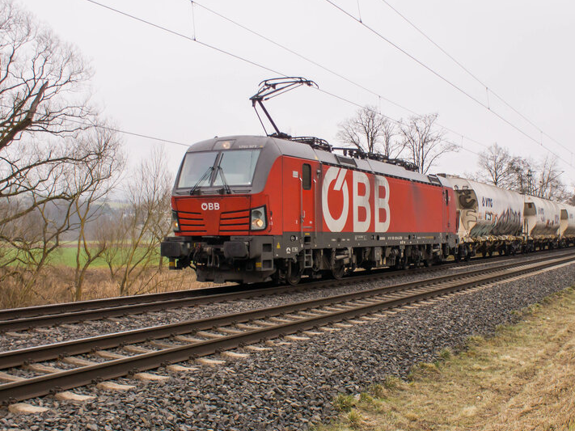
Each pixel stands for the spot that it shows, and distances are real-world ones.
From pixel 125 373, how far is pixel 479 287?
419 inches

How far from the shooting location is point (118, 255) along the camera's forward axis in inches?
744

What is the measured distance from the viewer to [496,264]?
873 inches

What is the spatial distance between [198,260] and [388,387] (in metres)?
6.78

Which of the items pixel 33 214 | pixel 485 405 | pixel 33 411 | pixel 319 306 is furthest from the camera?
pixel 33 214

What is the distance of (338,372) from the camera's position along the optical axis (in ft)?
20.6

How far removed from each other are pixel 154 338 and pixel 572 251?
113 feet

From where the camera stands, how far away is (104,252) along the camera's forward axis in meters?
18.2

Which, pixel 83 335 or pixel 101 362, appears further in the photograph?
pixel 83 335

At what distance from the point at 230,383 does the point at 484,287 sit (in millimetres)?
10129

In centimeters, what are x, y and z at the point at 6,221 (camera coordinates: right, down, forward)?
(-762, 18, 1539)

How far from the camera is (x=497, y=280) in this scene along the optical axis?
15448mm

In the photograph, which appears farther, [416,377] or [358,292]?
[358,292]

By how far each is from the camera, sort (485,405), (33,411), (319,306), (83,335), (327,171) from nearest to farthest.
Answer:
(33,411), (485,405), (83,335), (319,306), (327,171)

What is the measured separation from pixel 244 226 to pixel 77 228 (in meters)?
7.98

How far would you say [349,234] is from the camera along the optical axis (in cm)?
1440

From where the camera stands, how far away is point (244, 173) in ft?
38.9

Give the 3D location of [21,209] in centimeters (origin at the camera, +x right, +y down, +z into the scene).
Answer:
(-762, -18, 1623)

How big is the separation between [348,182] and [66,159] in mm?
9158

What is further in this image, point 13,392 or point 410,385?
point 410,385

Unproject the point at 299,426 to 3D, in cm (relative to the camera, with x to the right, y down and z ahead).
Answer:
(12, 195, 490)

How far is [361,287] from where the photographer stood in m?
13.5

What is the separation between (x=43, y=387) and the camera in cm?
520
